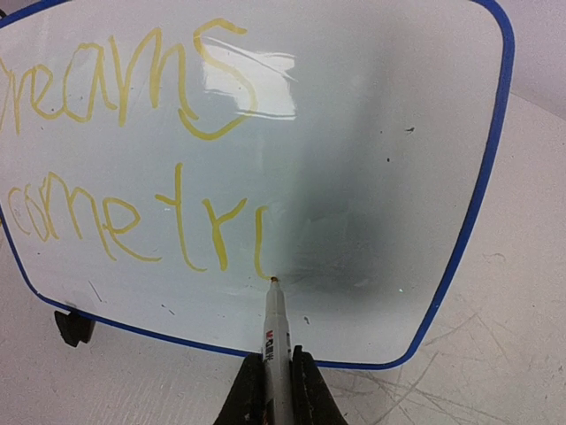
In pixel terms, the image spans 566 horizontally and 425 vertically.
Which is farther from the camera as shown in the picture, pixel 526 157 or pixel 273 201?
pixel 526 157

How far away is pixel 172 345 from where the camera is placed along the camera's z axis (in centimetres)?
20.4

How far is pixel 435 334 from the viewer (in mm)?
204

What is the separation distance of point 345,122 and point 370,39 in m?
0.034

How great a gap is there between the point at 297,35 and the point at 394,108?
4.7 cm

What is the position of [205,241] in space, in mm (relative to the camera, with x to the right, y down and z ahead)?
(-35, 13, 147)

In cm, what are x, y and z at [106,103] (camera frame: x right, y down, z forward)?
(-7.9, -5.2, 12.1)

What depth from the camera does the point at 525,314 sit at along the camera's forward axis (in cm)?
20.2

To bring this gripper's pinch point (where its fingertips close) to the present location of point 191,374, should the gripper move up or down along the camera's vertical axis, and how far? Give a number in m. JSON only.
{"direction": "down", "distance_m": 0.065}

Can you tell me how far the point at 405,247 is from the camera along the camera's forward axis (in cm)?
13.4

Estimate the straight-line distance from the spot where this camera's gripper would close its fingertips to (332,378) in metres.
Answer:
0.126

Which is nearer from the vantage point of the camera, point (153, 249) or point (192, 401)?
point (153, 249)

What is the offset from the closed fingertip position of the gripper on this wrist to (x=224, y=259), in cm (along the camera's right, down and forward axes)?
(-2.8, -2.8, 5.6)

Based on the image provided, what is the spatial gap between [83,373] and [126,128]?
0.666 ft

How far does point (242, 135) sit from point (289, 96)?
2.5 centimetres

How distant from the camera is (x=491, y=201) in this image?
262mm

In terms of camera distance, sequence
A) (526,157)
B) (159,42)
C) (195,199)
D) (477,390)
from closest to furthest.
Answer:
(159,42) → (195,199) → (477,390) → (526,157)

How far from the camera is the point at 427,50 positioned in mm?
95

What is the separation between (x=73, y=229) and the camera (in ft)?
0.517

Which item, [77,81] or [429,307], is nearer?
[77,81]

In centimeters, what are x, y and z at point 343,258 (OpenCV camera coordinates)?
(3.2, 2.1, 14.1)

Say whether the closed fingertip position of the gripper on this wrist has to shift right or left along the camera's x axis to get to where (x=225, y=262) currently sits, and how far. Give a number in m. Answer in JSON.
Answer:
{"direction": "left", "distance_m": 0.027}

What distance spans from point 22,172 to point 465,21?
9.69 inches

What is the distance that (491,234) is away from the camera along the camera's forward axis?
0.798 feet

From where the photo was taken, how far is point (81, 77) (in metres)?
0.116

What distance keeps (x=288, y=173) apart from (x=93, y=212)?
0.111m

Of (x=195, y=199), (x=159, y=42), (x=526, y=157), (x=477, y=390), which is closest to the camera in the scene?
(x=159, y=42)
